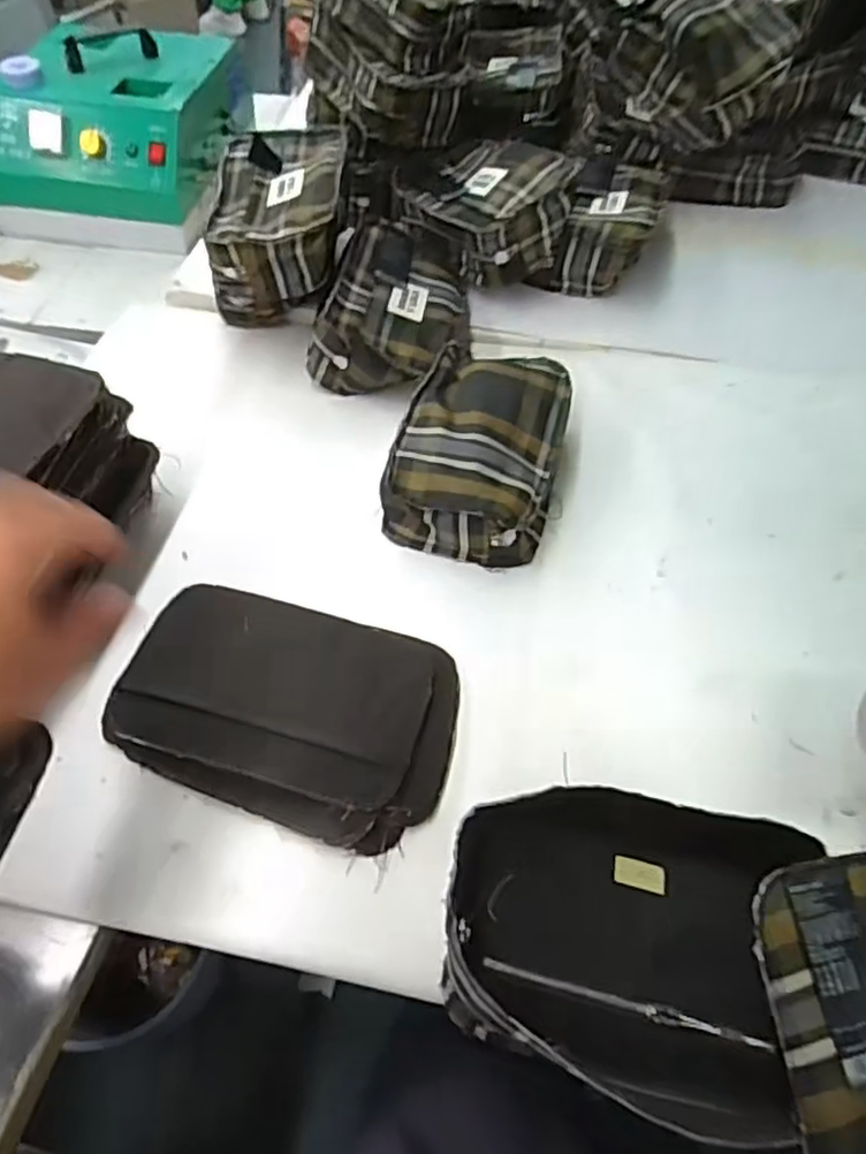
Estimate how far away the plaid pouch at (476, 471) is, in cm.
60.2
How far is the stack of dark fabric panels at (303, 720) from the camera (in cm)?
48.2
